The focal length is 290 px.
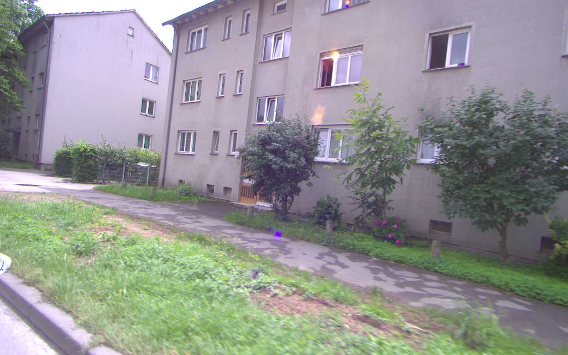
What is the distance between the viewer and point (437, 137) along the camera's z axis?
7.34 metres

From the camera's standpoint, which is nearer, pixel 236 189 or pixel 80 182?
pixel 236 189

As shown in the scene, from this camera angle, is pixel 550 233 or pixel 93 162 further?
pixel 93 162

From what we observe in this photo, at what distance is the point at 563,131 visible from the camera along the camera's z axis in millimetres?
5792

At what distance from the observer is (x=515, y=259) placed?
7111 millimetres

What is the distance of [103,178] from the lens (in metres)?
16.2

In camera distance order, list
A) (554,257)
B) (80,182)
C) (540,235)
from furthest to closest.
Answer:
(80,182)
(540,235)
(554,257)

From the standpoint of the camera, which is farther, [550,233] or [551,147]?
[550,233]

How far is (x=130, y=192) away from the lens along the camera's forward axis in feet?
40.1

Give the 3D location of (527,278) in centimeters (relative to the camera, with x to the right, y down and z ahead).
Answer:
(417, 154, 503)

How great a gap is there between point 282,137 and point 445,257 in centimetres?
499

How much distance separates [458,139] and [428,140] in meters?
2.77

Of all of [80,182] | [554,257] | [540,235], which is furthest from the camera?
[80,182]

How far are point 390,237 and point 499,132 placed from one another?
3156 mm

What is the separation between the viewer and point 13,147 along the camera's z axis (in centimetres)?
2356

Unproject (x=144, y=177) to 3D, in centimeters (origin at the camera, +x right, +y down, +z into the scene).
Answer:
(-872, -44, 1805)

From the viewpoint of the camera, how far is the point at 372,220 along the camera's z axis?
7.84 meters

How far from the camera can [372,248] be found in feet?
20.8

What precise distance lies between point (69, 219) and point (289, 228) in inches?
196

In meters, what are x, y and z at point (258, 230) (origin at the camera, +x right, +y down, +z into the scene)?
(-0.73, 1.15, 7.77)

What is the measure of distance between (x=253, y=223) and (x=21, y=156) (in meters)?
23.7

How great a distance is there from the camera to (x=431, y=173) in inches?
325

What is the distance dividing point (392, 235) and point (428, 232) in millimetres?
1870
